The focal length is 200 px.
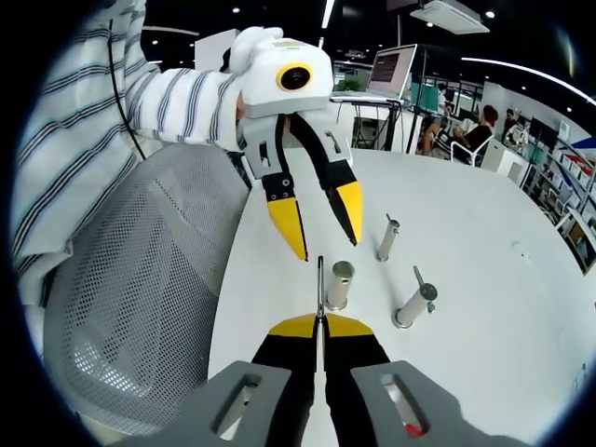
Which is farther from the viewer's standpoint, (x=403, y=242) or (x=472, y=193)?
(x=472, y=193)

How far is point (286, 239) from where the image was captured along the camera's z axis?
0.471ft

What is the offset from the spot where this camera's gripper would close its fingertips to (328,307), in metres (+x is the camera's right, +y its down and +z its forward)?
(0.016, 0.026, 0.079)

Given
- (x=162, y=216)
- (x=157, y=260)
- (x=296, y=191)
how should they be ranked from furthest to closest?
(x=296, y=191)
(x=162, y=216)
(x=157, y=260)

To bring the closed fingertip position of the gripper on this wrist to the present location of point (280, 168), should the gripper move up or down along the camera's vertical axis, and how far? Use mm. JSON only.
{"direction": "up", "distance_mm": 108}

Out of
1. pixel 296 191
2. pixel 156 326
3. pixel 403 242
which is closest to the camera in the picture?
pixel 156 326

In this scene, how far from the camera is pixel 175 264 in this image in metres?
0.209

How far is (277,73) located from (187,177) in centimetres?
23.1

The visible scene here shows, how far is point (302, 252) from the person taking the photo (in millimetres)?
143

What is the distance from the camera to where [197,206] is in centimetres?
27.2

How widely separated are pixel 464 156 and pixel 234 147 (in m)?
2.347

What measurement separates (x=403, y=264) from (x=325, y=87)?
0.235m

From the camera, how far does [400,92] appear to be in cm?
49.8

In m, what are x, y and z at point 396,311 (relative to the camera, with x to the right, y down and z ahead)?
(0.099, 0.095, 0.197)

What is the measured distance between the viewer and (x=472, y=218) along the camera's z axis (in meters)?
0.333

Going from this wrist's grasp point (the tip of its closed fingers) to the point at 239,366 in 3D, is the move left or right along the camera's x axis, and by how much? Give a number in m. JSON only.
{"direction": "left", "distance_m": 0.030}

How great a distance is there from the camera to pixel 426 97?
125.3 centimetres

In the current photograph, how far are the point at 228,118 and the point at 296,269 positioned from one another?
0.200 meters

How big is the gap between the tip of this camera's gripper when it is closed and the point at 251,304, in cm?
11.0

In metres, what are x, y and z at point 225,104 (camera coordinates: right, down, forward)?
(-0.093, -0.136, 0.172)

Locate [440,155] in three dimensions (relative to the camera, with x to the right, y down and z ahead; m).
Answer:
(1.489, -0.823, 1.783)

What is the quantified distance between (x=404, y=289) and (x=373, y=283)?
0.137 ft

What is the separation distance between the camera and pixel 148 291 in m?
0.157

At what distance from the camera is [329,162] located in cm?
15.5

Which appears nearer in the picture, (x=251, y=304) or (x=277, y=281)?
(x=251, y=304)

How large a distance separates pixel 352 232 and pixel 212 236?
0.752ft

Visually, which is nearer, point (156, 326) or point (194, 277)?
point (156, 326)
